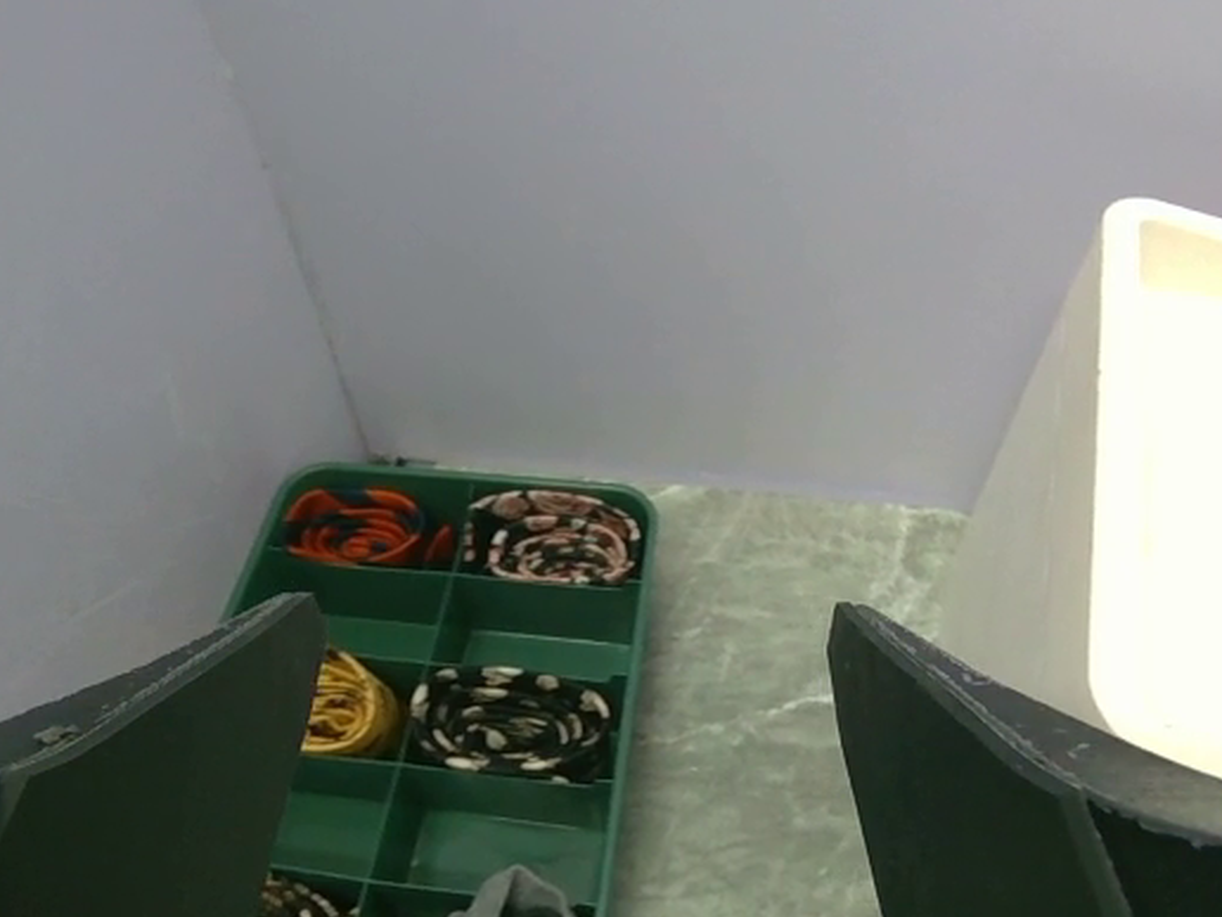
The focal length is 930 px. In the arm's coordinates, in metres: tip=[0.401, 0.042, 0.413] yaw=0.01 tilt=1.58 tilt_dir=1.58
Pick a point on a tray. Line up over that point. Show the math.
Tray: at (401, 835)
Spot straight below the gripper: (609, 907)
Error right in the picture ~ -0.119 m
Error up in the picture ~ 0.099 m
Picture right, in the arm's axes = (cos(yaw), sin(yaw)) = (cos(0.01), sin(0.01)) = (1.000, 0.010)
Picture up, in the arm's axes = (-sin(yaw), cos(yaw)) = (-0.010, 1.000)
Move = error right * picture right + error up * picture up = -0.119 * (1.000, 0.010) + 0.099 * (-0.010, 1.000) = (-0.120, 0.098) m
New position = tip + move = (0.401, 0.042) + (-0.120, 0.098) = (0.281, 0.140) m
Distance to move = sqrt((-0.120)**2 + 0.098**2) = 0.155 m
Lined up before the move (within 0.02 m)? 0.155 >= 0.02, so no
